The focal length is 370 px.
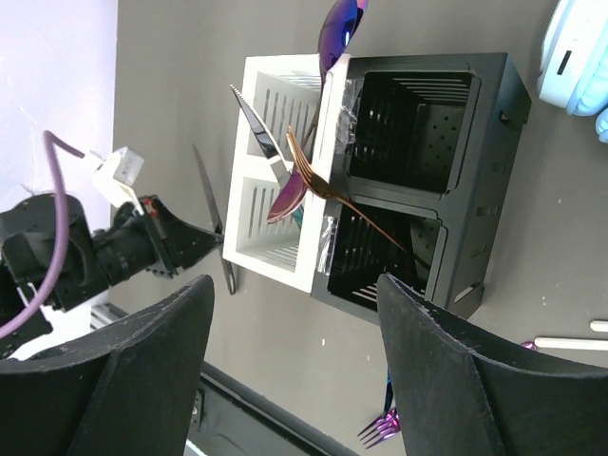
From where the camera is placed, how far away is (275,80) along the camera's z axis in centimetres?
33.9

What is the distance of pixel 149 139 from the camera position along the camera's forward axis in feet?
2.172

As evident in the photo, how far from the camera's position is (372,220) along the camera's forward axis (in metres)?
0.294

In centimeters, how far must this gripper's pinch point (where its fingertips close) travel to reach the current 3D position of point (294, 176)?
14.3

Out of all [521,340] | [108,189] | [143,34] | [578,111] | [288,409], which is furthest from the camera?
[143,34]

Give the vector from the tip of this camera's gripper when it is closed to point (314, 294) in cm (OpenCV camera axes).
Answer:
(1.3, 3.1, 15.6)

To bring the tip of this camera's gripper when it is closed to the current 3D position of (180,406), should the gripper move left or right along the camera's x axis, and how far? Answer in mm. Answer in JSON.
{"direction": "left", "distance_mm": 31}

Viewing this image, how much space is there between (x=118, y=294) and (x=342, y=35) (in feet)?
2.385

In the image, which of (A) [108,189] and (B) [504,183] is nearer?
(B) [504,183]

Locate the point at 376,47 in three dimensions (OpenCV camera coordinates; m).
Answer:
(0.078, -0.196, 0.395)

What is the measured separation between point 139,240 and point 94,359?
0.379 metres

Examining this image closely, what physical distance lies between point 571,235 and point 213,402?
1.780ft

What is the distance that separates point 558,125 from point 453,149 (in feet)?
0.269

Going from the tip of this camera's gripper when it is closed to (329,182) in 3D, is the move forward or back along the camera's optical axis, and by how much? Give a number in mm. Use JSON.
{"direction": "forward", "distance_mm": 140}

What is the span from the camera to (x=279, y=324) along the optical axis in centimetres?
50.2

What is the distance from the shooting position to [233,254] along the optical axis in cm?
35.9

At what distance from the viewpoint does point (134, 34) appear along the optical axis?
67.2 cm

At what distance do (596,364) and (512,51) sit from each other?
0.271 metres

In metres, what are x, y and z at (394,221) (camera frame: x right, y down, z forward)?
(0.078, -0.008, 0.322)

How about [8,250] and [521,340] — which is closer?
[8,250]

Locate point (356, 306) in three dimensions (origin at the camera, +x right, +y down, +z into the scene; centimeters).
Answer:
(4.0, 5.7, 28.1)

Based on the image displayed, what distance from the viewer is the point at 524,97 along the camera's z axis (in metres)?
0.282

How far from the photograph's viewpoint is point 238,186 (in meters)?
0.350

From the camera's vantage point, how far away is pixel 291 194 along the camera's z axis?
0.893ft

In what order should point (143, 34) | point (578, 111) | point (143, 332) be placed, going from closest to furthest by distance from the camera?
1. point (143, 332)
2. point (578, 111)
3. point (143, 34)

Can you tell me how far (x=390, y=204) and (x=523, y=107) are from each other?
0.463 ft
